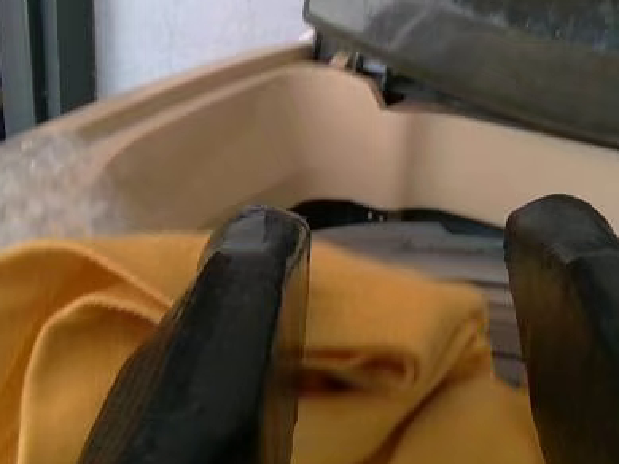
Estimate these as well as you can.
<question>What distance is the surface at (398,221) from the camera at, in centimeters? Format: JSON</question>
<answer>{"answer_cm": 45.9}</answer>
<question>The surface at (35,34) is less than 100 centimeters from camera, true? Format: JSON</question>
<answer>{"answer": true}</answer>
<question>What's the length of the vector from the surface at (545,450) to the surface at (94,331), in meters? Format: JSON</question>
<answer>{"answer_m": 0.062}</answer>
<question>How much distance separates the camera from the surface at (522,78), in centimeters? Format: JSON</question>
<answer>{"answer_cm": 38.0}</answer>
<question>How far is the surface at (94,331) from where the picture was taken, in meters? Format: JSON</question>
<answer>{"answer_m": 0.090}</answer>
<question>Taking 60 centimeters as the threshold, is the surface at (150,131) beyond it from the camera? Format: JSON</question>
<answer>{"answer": false}</answer>
